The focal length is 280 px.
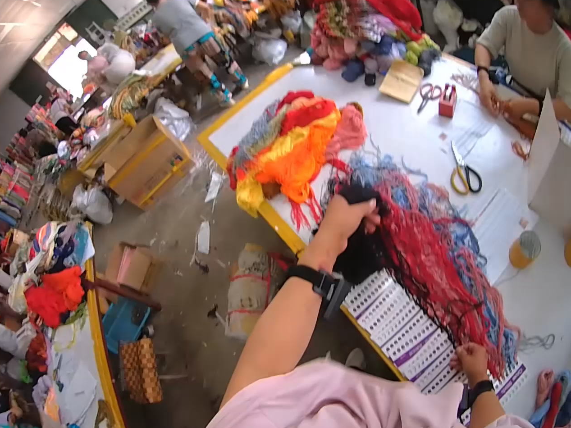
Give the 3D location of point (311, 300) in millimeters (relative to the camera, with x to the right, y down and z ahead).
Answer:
(38, 120, 375)

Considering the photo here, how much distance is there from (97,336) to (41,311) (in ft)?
2.065

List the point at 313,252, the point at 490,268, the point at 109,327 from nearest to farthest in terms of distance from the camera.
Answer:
1. the point at 313,252
2. the point at 490,268
3. the point at 109,327

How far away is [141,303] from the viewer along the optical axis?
176.7 centimetres

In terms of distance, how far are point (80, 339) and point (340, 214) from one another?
1.518m

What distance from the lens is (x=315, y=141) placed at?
3.198ft

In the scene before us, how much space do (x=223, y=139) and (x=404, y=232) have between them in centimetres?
97.7

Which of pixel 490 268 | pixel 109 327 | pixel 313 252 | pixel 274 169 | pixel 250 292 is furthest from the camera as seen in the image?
pixel 109 327

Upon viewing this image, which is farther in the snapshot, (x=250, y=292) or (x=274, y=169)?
(x=250, y=292)

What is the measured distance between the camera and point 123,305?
1719 millimetres

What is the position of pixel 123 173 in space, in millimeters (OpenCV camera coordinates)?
(-1432, -375, 2147)

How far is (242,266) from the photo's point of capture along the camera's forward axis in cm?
116.4

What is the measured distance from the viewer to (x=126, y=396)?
1171 mm

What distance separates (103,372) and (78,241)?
85.6cm

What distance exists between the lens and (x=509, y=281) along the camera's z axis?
60.4 centimetres

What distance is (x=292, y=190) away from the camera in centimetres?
97.4

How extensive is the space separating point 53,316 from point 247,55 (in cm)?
390.7

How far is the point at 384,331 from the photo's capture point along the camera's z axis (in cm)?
66.1

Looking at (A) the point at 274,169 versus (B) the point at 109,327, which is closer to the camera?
(A) the point at 274,169

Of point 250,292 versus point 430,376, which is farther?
point 250,292

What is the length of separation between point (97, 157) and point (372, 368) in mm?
3166

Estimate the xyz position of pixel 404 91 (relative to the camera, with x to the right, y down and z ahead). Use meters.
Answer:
(0.513, -0.513, 1.011)

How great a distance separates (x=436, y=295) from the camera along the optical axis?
2.089ft
